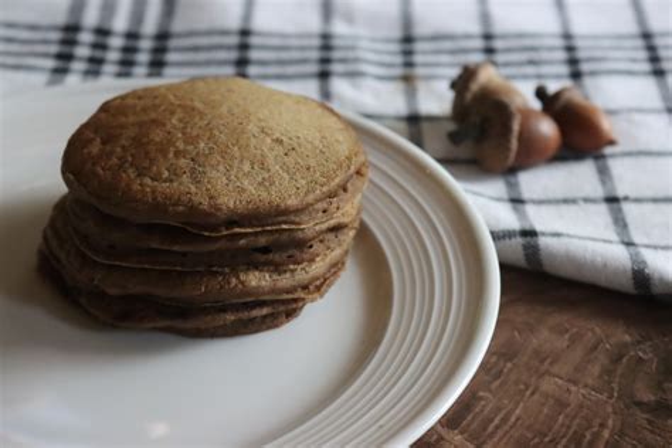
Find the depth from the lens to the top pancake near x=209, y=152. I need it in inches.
14.3 in.
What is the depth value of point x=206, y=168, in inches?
14.1 in.
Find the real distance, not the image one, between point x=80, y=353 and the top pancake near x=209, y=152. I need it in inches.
2.6 in.
